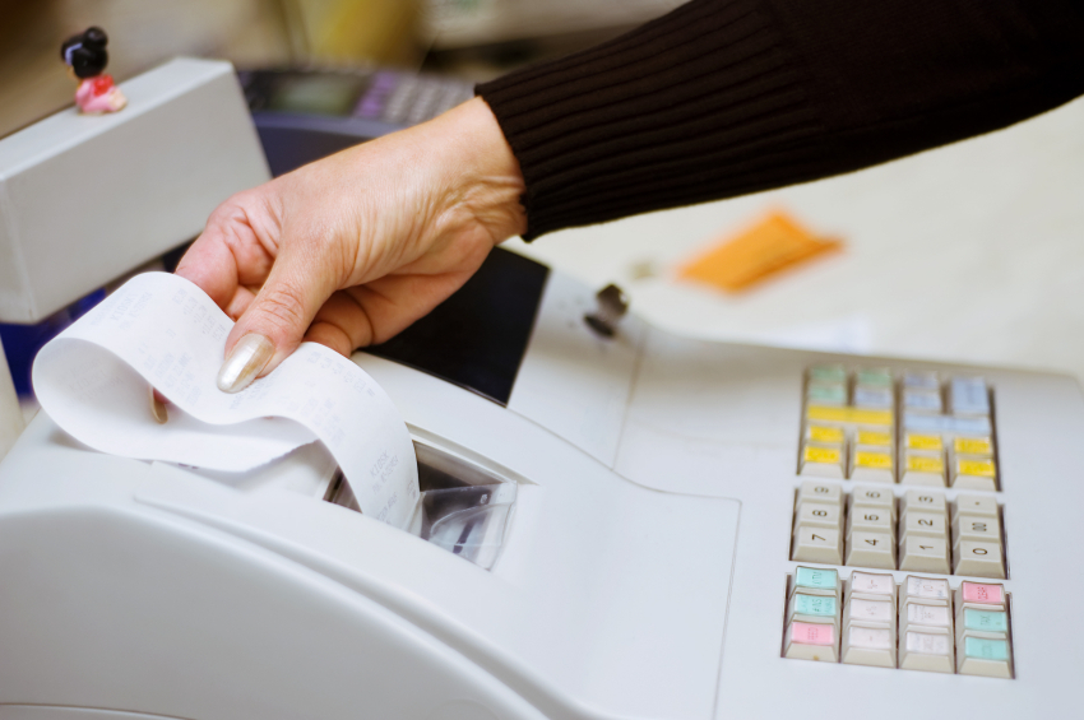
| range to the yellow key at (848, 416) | 56.9 centimetres |
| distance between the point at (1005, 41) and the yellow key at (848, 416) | 18.2 centimetres |
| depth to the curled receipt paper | 46.8 centimetres |
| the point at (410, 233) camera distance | 56.3 centimetres |
